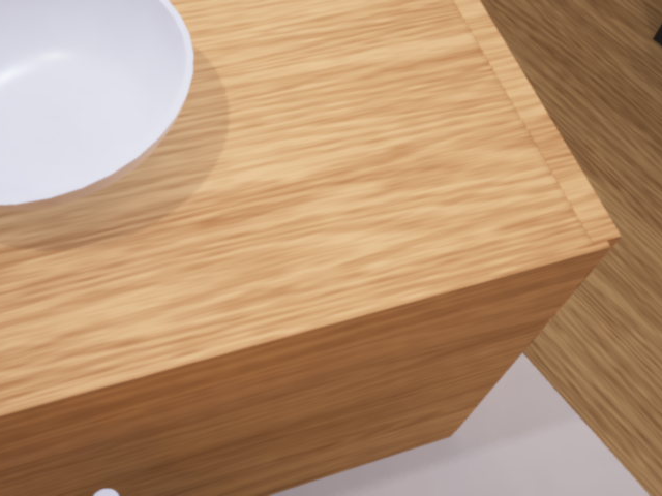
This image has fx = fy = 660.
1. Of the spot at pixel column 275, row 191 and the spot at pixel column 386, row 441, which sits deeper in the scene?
the spot at pixel column 386, row 441
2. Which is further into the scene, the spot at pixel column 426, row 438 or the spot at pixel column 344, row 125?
the spot at pixel column 426, row 438
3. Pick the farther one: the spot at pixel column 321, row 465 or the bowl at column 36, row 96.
the spot at pixel column 321, row 465
